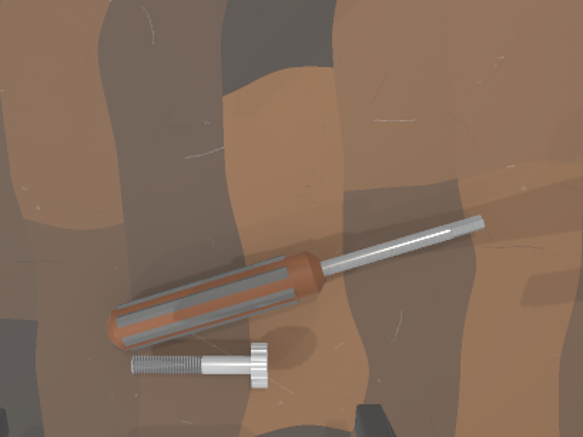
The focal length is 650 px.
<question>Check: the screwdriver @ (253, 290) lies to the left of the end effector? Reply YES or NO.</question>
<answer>NO</answer>
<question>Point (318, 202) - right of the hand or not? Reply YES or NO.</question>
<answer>YES</answer>
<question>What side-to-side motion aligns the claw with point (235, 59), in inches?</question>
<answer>right: 0.6 in</answer>
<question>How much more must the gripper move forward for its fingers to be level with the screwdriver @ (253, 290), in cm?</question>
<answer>3.8 cm</answer>
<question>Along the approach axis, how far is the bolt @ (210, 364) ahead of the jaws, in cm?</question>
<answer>3.8 cm</answer>
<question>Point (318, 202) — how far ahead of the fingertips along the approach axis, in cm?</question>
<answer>5.5 cm</answer>
